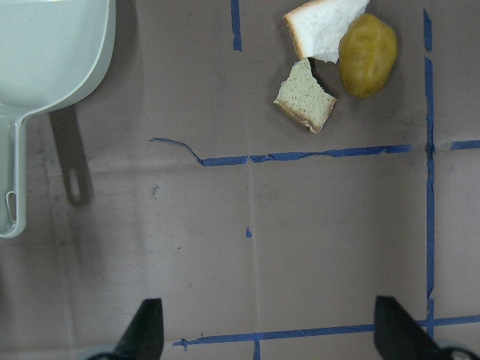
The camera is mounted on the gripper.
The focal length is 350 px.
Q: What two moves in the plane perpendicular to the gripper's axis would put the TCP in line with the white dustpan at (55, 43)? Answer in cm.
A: left by 24.0 cm / up by 19.5 cm
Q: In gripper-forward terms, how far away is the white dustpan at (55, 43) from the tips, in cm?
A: 28.7 cm
